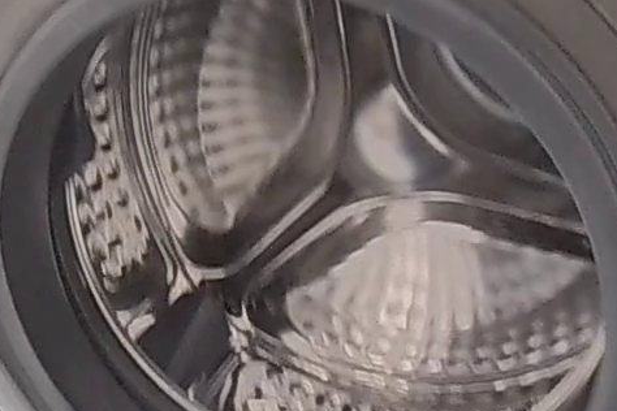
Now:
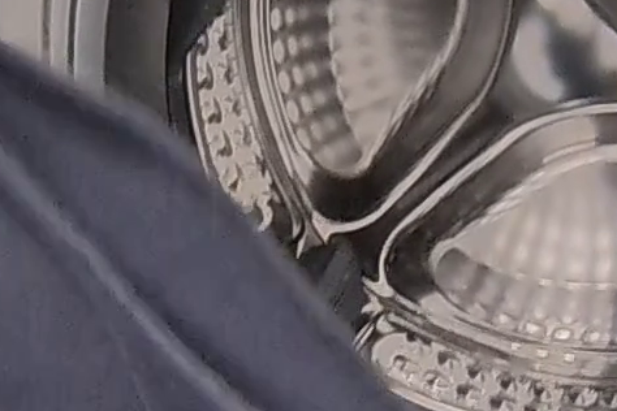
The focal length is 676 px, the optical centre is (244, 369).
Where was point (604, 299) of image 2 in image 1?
[429, 345]
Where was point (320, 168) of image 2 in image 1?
[194, 224]
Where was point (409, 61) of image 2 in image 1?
[274, 127]
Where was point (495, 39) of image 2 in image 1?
[337, 132]
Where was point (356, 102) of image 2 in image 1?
[229, 160]
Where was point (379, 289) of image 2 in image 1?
[242, 325]
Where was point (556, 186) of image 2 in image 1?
[390, 248]
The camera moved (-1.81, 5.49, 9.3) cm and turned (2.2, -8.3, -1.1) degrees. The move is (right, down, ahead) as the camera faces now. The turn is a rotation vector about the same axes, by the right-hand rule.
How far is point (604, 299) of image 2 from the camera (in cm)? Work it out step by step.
In image 1: (429, 345)
Lens distortion: too large to triangulate
Depth by eye ≈ 45.0 cm
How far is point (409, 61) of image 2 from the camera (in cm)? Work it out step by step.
In image 1: (274, 127)
Lens distortion: too large to triangulate
Depth by eye ≈ 46.3 cm
